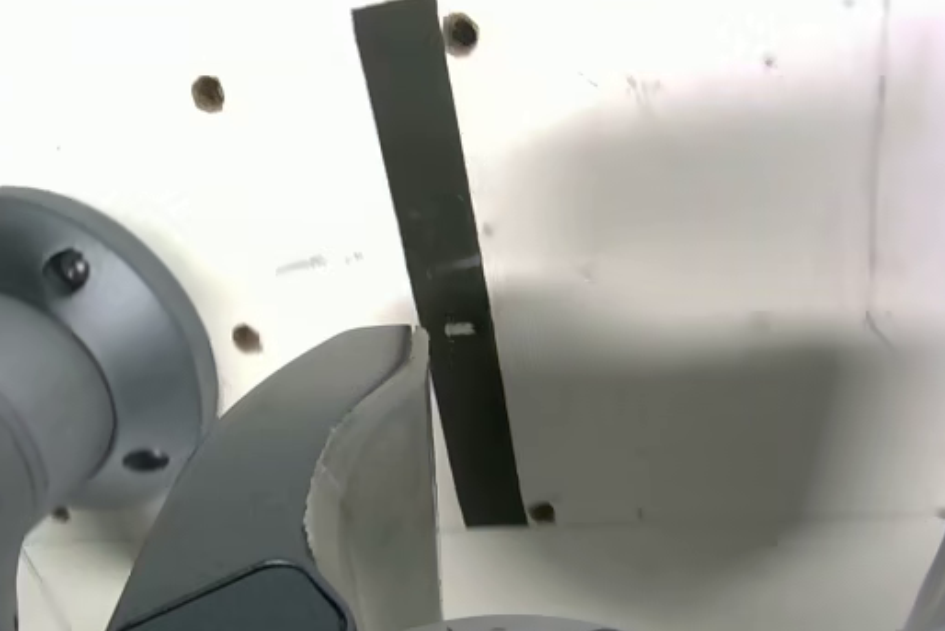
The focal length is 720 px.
**Question:** Width across the black strip at (x=398, y=35), please.
**Answer:** Somewhere near 1.9 cm.

**Question:** wondering how long the black strip at (x=398, y=35) is
**Answer:** I'd say 14.7 cm.

**Question:** Quick one: depth of the black strip at (x=398, y=35)?
**Answer:** Around 16.4 cm.

